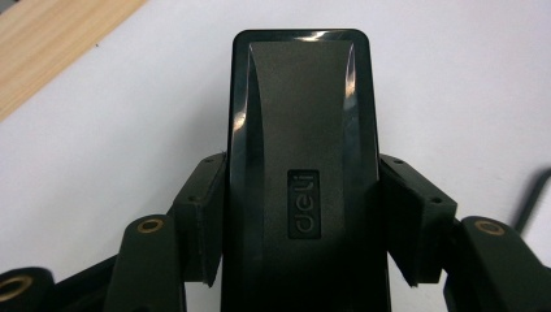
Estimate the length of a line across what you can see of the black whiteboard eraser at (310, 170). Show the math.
True size ≈ 4.4 cm
Edge pixels: (228, 170), (377, 170)
Size in pixels = 377 − 228 = 149 px
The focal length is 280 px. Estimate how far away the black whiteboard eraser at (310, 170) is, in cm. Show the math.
Depth = focal length × true size / size in pixels = 280 × 4.4 / 149 = 8.3 cm
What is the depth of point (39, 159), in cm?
16.1
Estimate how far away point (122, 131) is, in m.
0.17
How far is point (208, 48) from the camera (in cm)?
18.1
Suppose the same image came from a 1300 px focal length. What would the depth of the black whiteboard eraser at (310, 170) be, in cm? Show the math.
Depth = focal length × true size / size in pixels = 1300 × 4.4 / 149 = 38.4 cm
